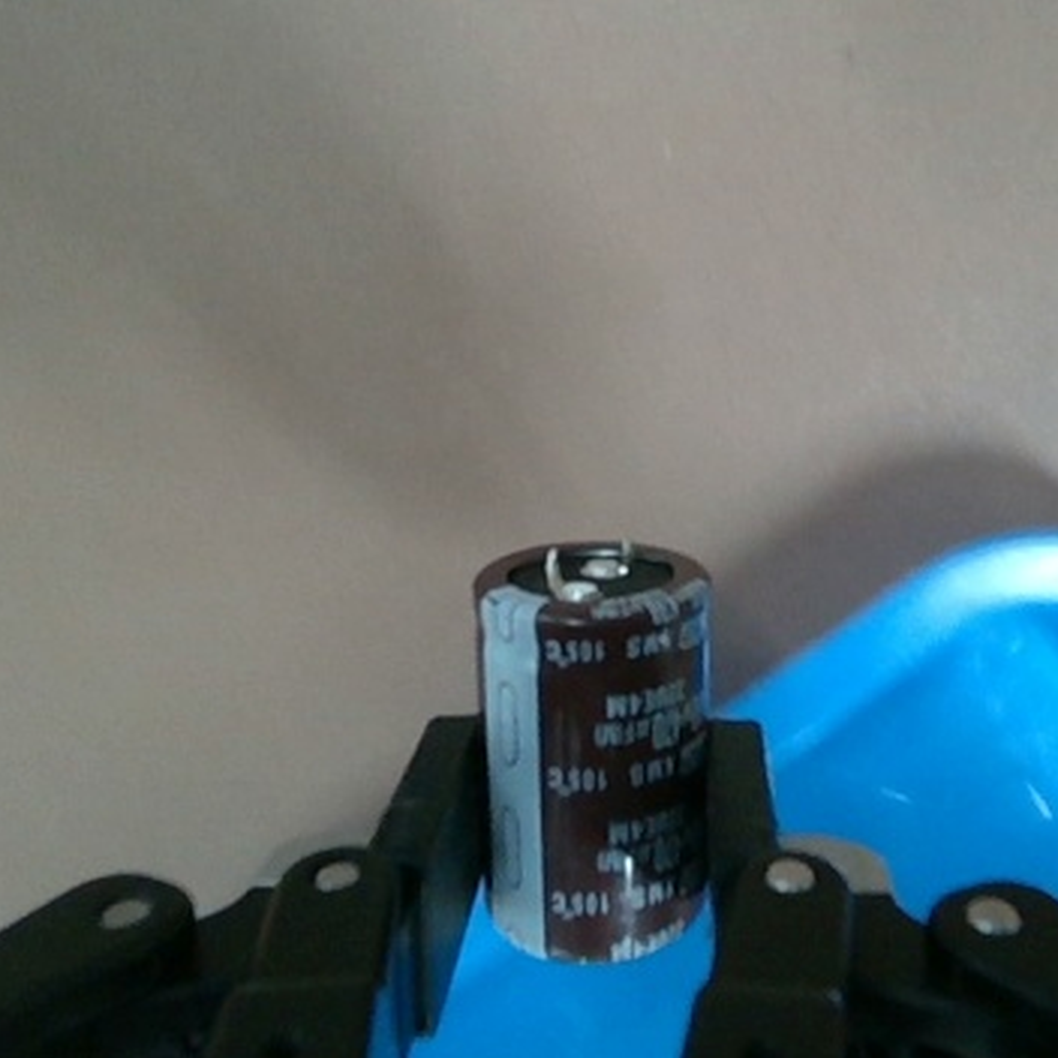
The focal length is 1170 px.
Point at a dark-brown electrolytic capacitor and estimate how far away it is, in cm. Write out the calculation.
Location: (596, 734)
Endpoints: (593, 542), (593, 960)
Apparent span = 960 - 542 = 418 px
Physical span ~ 5.1 cm
Distance from the camera = focal length * physical span / apparent span = 1170 * 5.1 / 418 = 14.3 cm
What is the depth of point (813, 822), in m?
0.253
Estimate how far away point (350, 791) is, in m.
0.255
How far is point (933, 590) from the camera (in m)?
0.210
